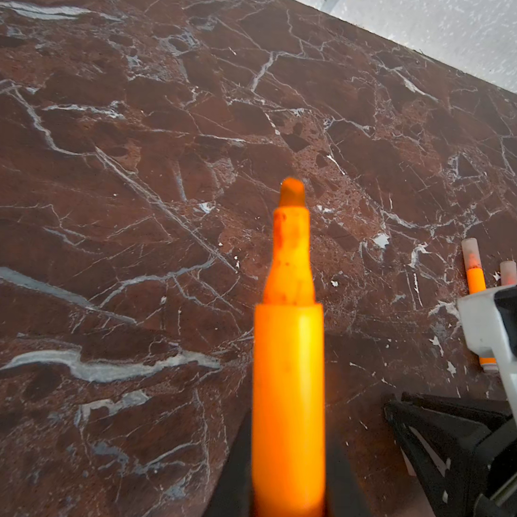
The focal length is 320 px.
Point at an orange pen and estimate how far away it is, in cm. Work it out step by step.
Position in the image: (288, 382)
Edges: (253, 354), (323, 354)
Apparent size = 323 − 253 = 70 px
True size ≈ 1.5 cm
Distance from the camera = focal length × true size / apparent size = 320 × 1.5 / 70 = 6.9 cm
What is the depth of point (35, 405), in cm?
16.8
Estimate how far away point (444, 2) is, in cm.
52.7
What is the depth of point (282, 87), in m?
0.365
